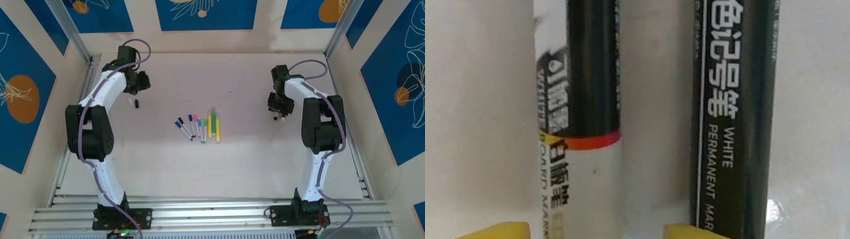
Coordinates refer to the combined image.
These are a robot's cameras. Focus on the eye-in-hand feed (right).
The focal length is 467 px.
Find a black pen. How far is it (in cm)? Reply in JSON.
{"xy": [742, 32], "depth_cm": 7.8}
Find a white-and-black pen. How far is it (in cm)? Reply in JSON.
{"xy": [575, 92], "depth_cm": 7.6}
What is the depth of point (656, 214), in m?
0.103
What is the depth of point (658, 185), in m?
0.101
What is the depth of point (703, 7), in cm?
7.9
